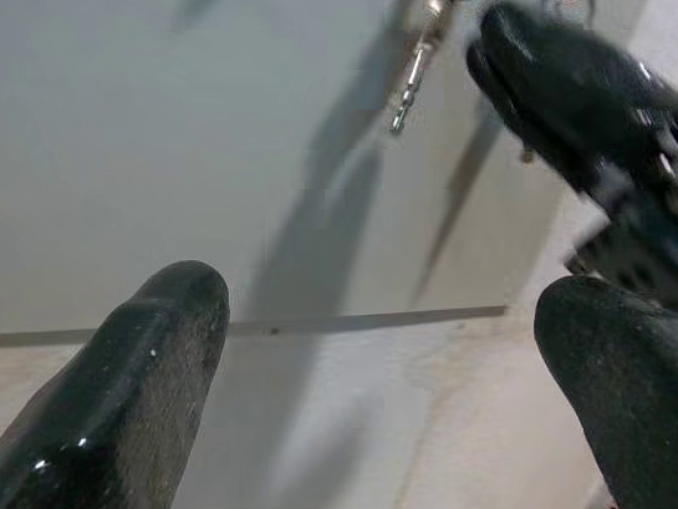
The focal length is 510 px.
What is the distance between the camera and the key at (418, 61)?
The depth is 194 millimetres.
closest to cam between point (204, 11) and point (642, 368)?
That's point (642, 368).
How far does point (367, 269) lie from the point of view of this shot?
Roughly 237 millimetres from the viewpoint.
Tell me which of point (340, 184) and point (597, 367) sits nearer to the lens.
Going with point (597, 367).
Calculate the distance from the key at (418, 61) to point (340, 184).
Around 57 millimetres.
